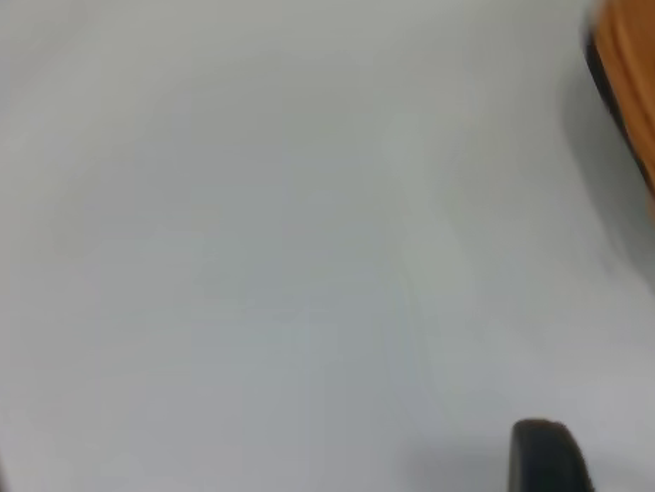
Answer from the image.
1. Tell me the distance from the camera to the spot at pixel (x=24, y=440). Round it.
~0.64 metres
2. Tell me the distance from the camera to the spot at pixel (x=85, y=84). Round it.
~0.70 metres
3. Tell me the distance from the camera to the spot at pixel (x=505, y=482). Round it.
~0.56 metres
